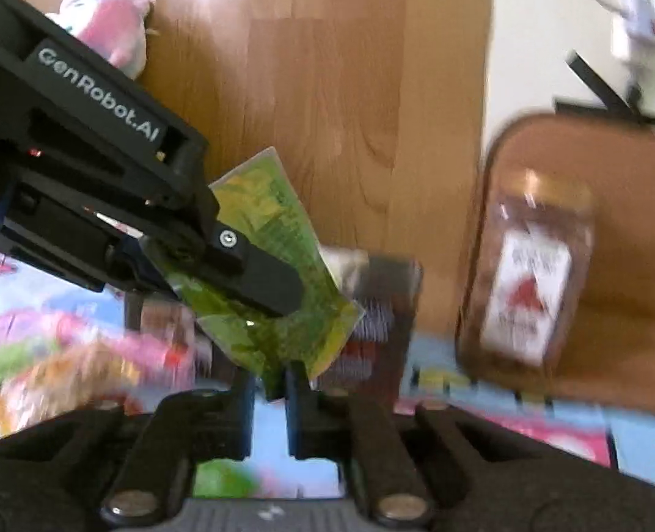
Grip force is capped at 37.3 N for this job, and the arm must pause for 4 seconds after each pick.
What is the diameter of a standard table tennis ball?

40 millimetres

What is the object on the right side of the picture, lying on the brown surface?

A clear jar with a gold-coloured lid

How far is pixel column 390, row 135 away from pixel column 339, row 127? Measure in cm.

about 5.5 cm

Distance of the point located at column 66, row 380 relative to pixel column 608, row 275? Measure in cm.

about 47.6 cm

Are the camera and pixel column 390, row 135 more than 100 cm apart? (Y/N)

N

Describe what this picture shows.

A black gripper labelled GenRobot.AI holds a shiny green and yellow packet above a cluttered surface with other packages, next to a brown tray-like surface holding a clear jar with a gold-coloured lid.

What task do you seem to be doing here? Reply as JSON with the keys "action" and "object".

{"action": "gripping and moving", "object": "green and yellow plastic packet"}

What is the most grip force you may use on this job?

The most grip force I may use is 37.3 N.

